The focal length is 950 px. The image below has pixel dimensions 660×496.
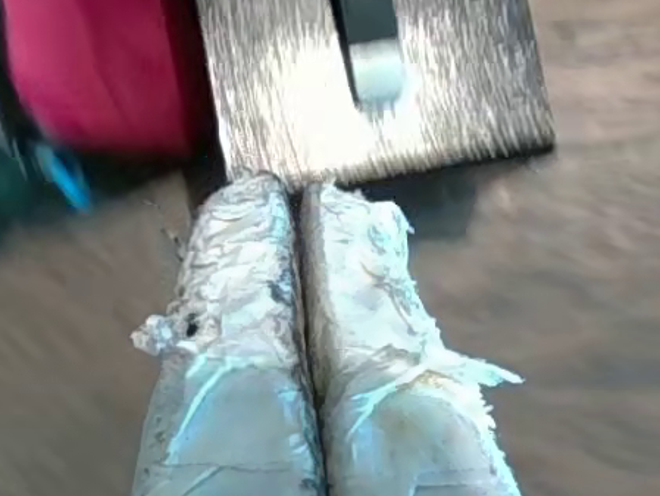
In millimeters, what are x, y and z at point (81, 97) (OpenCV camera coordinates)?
(-127, -76, 471)

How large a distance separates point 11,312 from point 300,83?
23.8 cm

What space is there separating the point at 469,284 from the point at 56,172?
25.5cm

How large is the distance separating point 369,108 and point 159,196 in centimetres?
17.5

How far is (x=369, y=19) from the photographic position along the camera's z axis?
44.9 cm

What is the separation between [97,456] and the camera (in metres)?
0.56

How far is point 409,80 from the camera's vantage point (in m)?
0.46

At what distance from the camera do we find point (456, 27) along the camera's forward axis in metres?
0.46

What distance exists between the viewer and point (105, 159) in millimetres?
508

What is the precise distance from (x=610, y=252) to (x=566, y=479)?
0.452 ft

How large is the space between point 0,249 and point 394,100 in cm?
26.3

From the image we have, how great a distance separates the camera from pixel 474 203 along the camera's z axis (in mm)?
589

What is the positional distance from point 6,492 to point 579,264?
0.37 metres

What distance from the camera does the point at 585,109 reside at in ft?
1.97

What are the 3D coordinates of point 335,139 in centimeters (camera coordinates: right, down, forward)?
(0.1, -5.1, 45.1)

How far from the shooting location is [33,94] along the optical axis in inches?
17.31

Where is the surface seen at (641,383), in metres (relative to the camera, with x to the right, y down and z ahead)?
(0.182, 0.081, 0.590)

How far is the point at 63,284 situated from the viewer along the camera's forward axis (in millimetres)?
562
